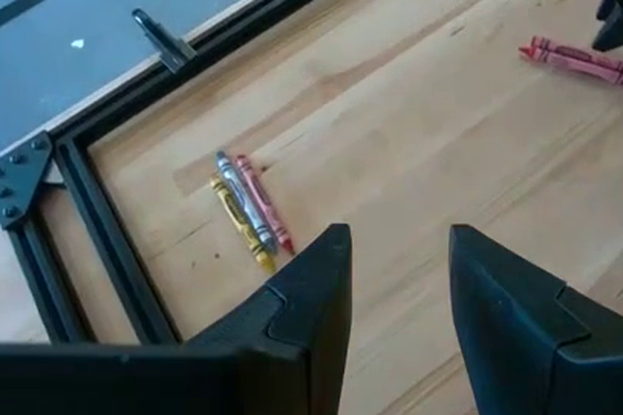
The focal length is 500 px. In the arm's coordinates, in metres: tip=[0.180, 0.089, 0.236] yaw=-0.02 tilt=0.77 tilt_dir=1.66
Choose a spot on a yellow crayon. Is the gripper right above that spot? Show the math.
Yellow crayon: at (222, 190)
Spot straight below the gripper: (416, 339)
Gap right in the image ≈ -0.144 m
Gap up in the image ≈ 0.111 m
Image right, in the arm's axes = (cos(yaw), sin(yaw)) = (cos(-0.02), sin(-0.02)) = (1.000, -0.020)
Image up, in the arm's axes = (-sin(yaw), cos(yaw)) = (0.020, 1.000)
Move = gap right × image right + gap up × image up = -0.144 × (1.000, -0.020) + 0.111 × (0.020, 1.000) = (-0.142, 0.114) m
Target = tip + move = (0.180, 0.089) + (-0.142, 0.114) = (0.038, 0.203) m
Length of the move = √((-0.142)² + 0.114²) = 0.182 m
Lined up (within 0.02 m)? 0.182 ≥ 0.02, so no
